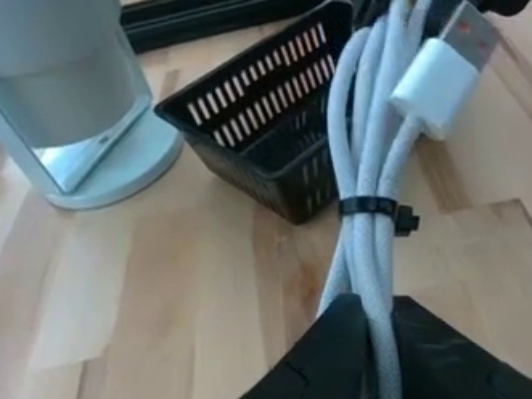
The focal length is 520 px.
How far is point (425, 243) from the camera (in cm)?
26.6
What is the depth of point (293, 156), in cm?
33.4
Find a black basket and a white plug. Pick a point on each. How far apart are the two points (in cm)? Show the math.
Black basket: at (249, 111), depth ≈ 33.8 cm
White plug: at (431, 94), depth ≈ 11.5 cm
Difference across the image ≈ 8.6 cm
Depth difference = 33.8 - 11.5 = 22.3 cm
Straight-line distance = √(difference across the image² + depth difference²) = √(8.6² + 22.3²) = 23.9 cm
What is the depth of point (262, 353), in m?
0.24
